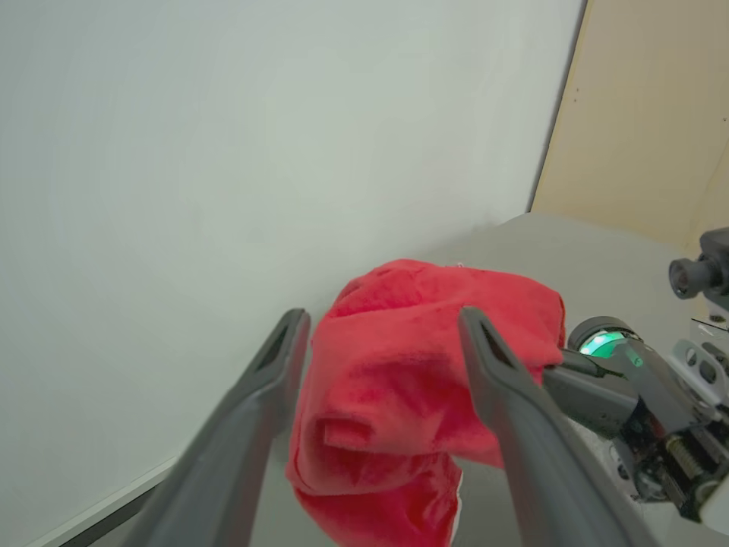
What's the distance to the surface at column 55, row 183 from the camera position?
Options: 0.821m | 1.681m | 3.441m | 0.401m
0.401m

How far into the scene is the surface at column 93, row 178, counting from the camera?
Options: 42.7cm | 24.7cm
42.7cm

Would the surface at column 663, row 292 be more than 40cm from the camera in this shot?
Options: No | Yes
Yes

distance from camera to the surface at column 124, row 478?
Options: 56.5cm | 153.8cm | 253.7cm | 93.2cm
56.5cm

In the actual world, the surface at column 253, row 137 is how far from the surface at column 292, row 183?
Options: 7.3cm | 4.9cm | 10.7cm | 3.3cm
10.7cm

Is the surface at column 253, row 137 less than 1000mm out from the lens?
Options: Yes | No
Yes

